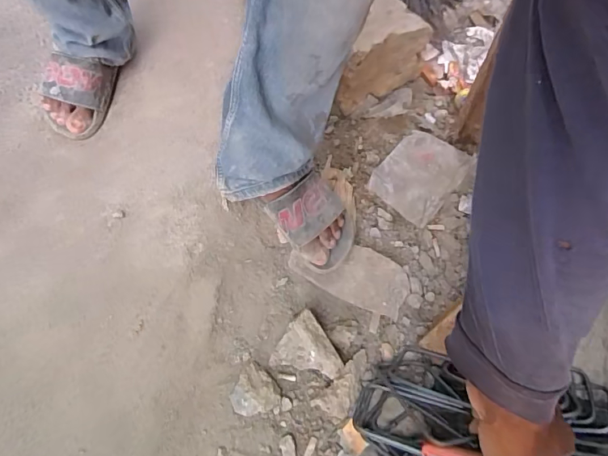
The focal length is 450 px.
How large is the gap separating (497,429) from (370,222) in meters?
0.428

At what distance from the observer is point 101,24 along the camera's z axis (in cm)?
69.9

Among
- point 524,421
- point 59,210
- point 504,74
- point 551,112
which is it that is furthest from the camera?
point 59,210

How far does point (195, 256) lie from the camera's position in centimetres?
66.3

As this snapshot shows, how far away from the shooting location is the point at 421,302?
26.81 inches

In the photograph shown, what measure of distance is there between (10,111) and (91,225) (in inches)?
11.28

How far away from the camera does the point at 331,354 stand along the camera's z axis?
582mm

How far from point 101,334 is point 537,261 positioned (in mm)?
530

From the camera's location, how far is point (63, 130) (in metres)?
0.727

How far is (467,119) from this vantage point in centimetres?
76.5

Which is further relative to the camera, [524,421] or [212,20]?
[212,20]

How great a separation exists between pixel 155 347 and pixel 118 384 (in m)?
0.061

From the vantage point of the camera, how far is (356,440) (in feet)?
1.865

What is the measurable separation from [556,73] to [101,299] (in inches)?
23.16

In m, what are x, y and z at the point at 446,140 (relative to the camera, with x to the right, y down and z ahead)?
(0.268, -0.166, 0.862)

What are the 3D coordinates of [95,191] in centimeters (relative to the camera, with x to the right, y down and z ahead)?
(-32.8, -5.8, 68.8)

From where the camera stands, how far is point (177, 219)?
0.687 metres

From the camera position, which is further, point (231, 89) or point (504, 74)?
point (231, 89)

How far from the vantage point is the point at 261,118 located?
563 mm

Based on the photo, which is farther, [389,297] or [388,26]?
[388,26]

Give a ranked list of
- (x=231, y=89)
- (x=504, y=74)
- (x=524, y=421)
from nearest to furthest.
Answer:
(x=504, y=74) < (x=524, y=421) < (x=231, y=89)

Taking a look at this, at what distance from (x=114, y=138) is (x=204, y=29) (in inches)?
12.42

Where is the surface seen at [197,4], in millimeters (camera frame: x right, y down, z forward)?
(-223, -465, 919)
